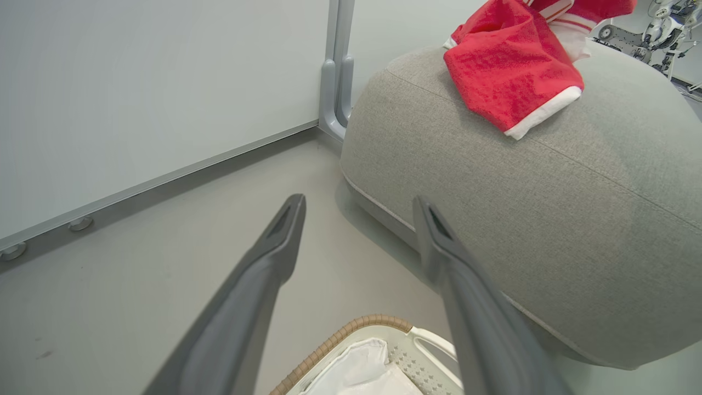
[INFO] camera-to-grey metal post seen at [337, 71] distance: 27.1 inches
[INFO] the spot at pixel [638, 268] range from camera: 10.7 inches
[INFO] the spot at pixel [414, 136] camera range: 15.1 inches
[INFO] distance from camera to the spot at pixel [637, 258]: 10.6 inches
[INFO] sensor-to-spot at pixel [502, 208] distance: 13.2 inches
